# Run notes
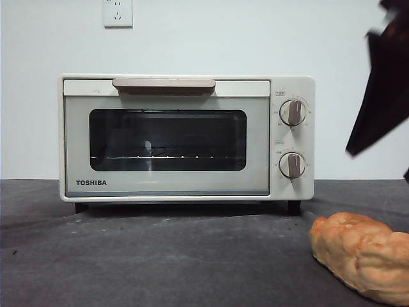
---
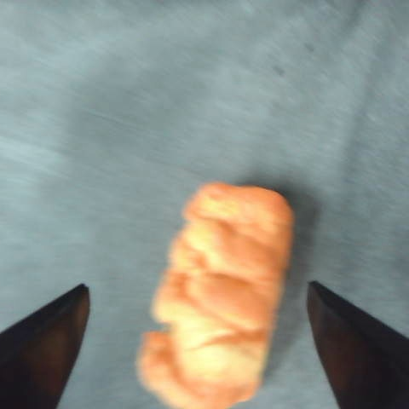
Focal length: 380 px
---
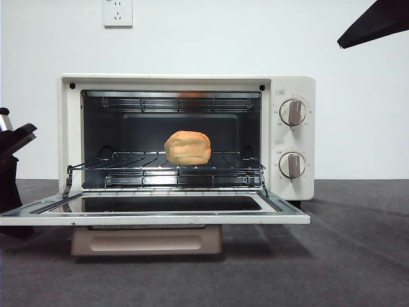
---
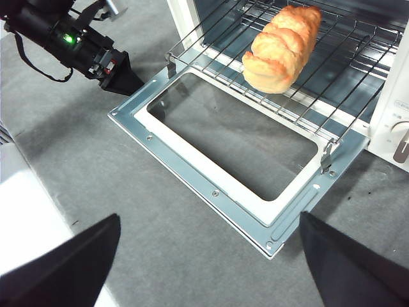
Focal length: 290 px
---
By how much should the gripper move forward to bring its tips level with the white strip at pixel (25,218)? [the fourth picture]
Around 9.0 inches
